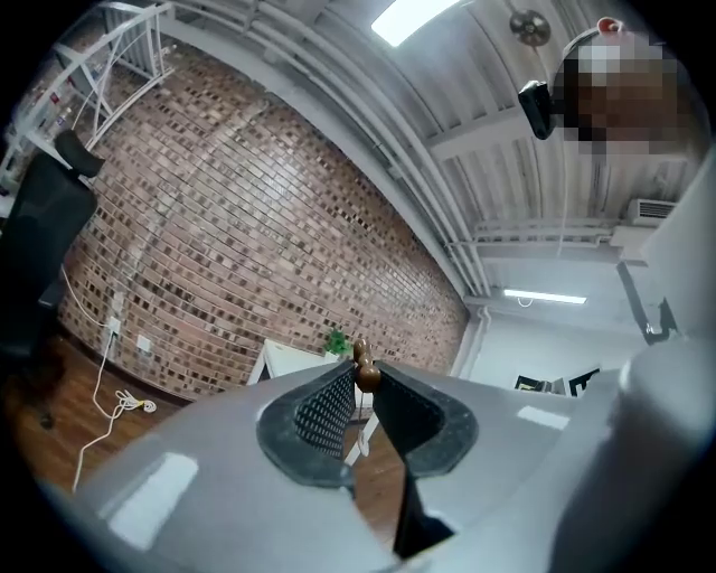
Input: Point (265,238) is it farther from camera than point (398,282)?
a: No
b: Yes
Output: a: No
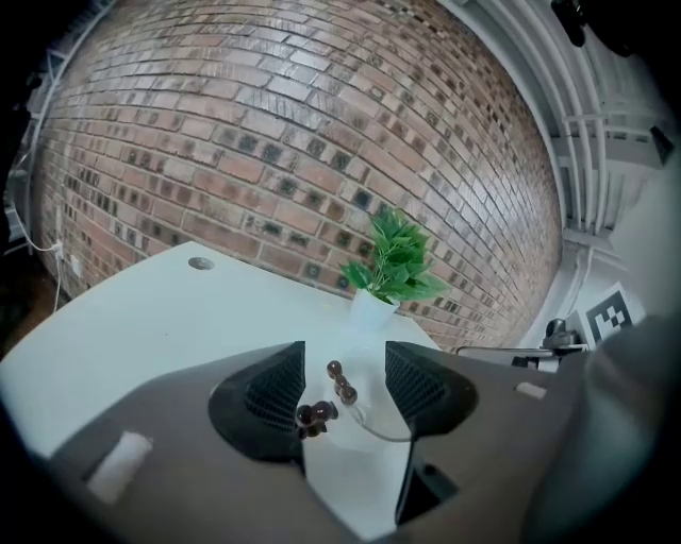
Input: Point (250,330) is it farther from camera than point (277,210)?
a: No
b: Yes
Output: a: No
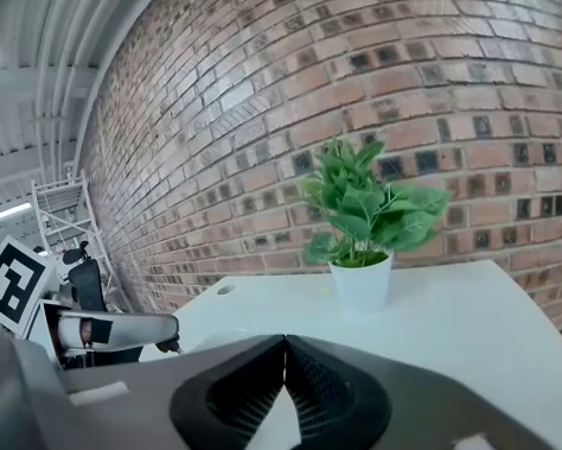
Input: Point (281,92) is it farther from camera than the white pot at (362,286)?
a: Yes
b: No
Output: a: Yes
